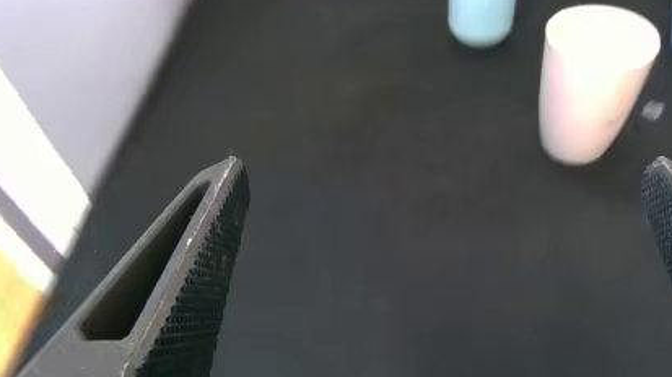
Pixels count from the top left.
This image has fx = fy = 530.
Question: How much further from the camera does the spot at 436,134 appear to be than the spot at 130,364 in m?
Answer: 0.379 m

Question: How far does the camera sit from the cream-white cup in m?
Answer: 0.340 m

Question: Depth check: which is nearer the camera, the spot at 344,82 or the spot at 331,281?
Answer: The spot at 331,281

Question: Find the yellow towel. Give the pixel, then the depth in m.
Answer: Yellow towel not found

